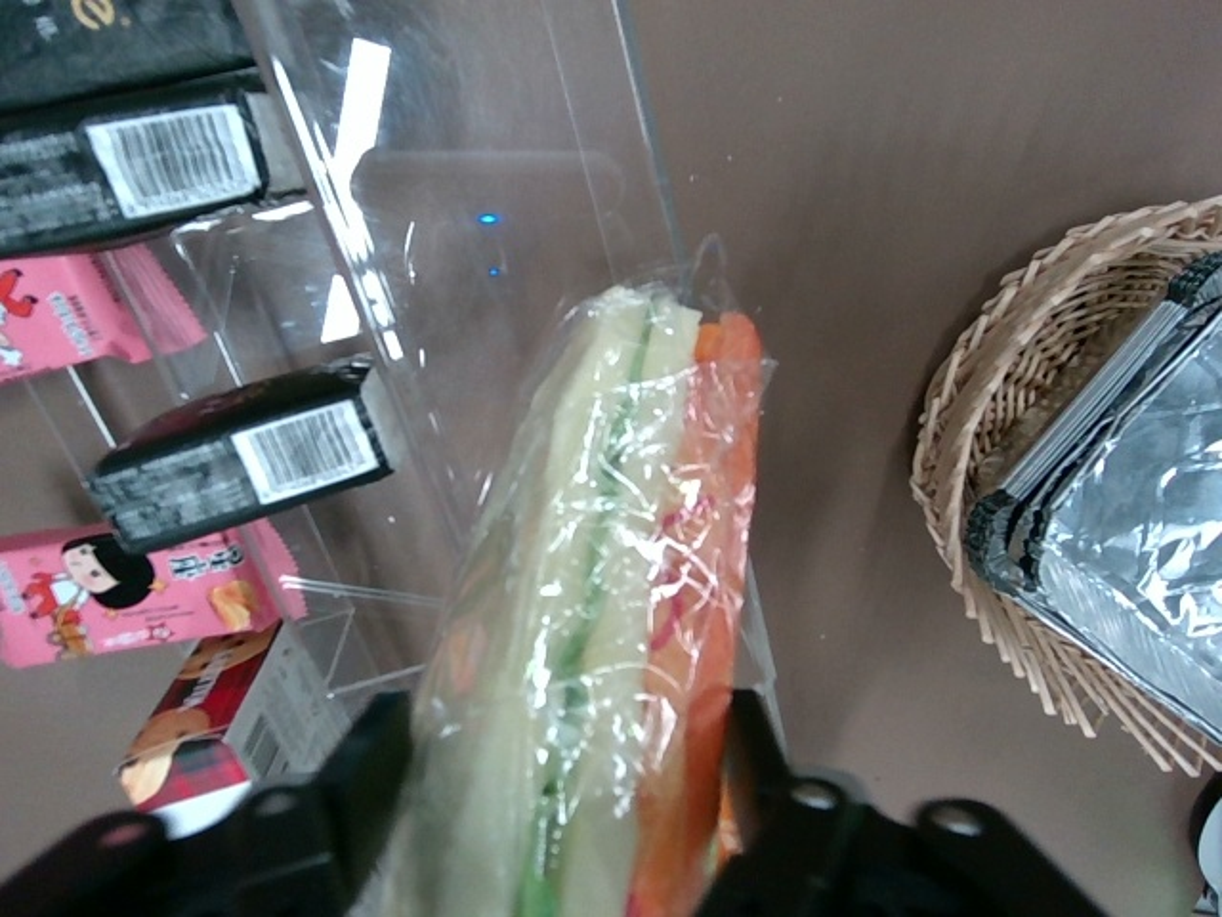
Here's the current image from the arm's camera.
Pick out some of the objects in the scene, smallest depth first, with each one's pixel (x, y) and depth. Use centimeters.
1. black snack package: [88, 172]; 16.1 cm
2. black snack package: [275, 444]; 18.8 cm
3. pink snack package: [56, 312]; 24.1 cm
4. red snack box: [245, 709]; 27.0 cm
5. pink snack package: [63, 593]; 27.4 cm
6. wicker basket: [1045, 316]; 28.0 cm
7. clear plastic organizer: [476, 172]; 30.0 cm

